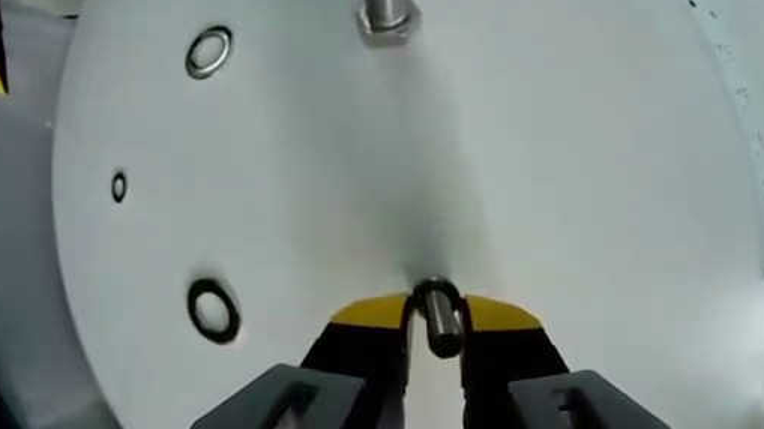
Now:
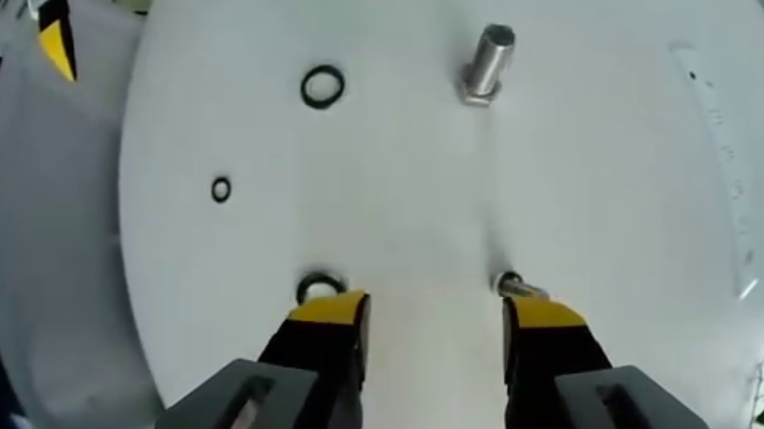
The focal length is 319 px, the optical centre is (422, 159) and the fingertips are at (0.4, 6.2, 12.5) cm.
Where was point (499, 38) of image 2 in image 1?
out of view
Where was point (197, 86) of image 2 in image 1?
[104, 78]
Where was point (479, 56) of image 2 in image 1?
out of view
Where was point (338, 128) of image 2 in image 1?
[222, 97]
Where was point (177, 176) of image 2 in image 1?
[86, 176]
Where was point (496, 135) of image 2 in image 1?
[416, 80]
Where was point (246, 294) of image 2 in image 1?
[148, 305]
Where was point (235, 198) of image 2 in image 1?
[130, 195]
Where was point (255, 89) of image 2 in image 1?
[148, 69]
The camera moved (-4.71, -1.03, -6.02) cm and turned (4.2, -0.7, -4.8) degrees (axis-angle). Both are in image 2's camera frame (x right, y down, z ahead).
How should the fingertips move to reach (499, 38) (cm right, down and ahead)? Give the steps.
Match in image 1: out of view, so can't triangulate
Depth by eye ≈ 15.7 cm
Right of the camera ≈ 4.0 cm
Down from the camera ≈ -6.4 cm
Offset = (right, down, depth) - fingertips = (4.0, -6.4, 15.7) - (0.4, 6.2, 12.5) = (3.6, -12.6, 3.2) cm
Would closing now pinch that exact spot? no
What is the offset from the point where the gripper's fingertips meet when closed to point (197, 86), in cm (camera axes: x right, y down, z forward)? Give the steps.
Match in image 1: (104, 78)
Lens distortion: too large to triangulate
Depth by eye ≈ 20.9 cm
Right of the camera ≈ -18.5 cm
Down from the camera ≈ -6.0 cm
Offset = (right, down, depth) - fingertips = (-18.5, -6.0, 20.9) - (0.4, 6.2, 12.5) = (-18.9, -12.2, 8.4) cm
Would closing now pinch that exact spot? no
